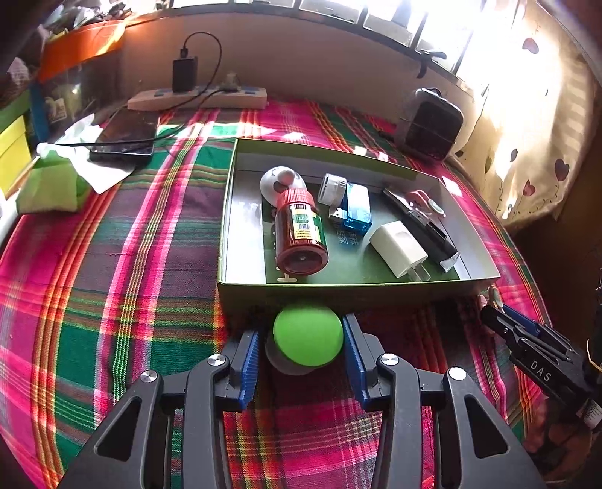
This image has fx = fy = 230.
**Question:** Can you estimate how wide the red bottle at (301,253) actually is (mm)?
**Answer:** Approximately 29 millimeters.

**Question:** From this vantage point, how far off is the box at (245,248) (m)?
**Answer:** Approximately 0.154 meters.

